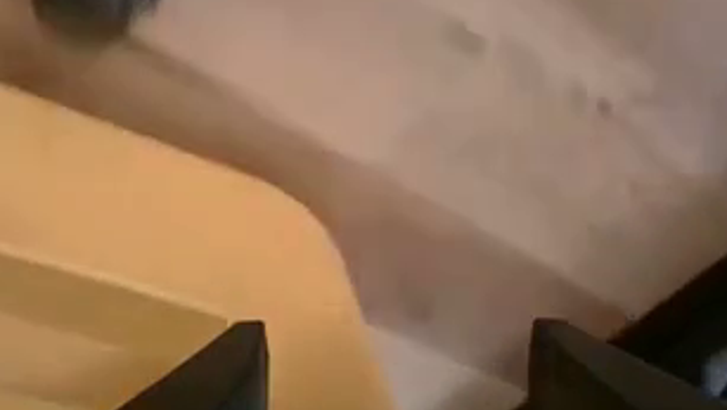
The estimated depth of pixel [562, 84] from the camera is 17 cm.
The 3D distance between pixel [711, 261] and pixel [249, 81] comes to 14 cm.
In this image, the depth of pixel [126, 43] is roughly 15 cm.
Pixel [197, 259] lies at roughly 15 cm from the camera.
